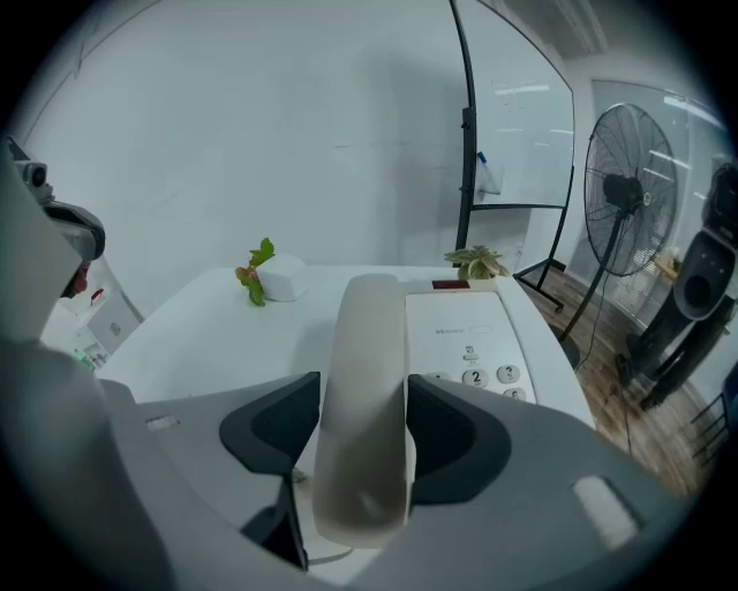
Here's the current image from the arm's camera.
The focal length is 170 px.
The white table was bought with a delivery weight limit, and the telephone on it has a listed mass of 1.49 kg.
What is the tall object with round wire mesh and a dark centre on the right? A standing fan
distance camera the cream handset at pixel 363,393 about 3.3 in
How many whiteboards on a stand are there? There is one whiteboard on a stand.
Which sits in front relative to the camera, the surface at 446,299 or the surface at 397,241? the surface at 446,299
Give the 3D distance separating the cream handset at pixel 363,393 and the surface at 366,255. about 30.2 in
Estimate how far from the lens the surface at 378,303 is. about 4.7 in
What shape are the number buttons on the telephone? The number buttons are oval.
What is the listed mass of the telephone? The telephone's listed mass is 1.49 kg.
